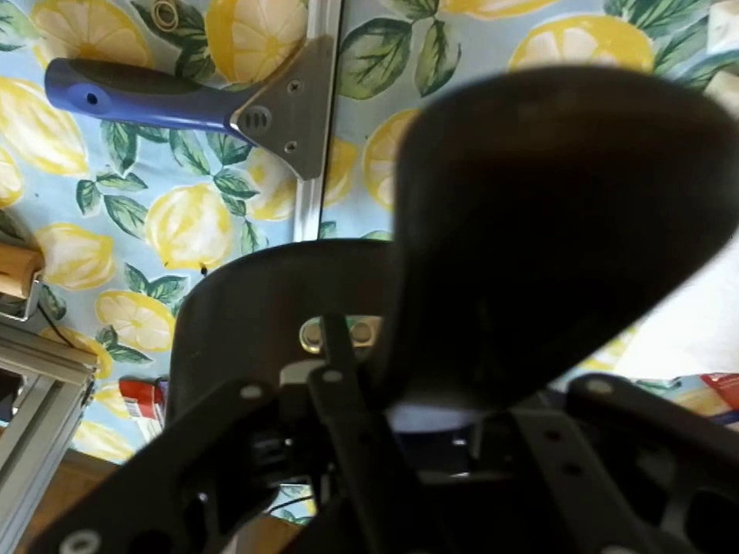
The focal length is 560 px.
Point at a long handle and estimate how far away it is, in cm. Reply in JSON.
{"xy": [101, 89], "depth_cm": 32.8}
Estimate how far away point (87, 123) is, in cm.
37.9
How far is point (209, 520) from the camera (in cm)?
10.1
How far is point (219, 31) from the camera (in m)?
0.33
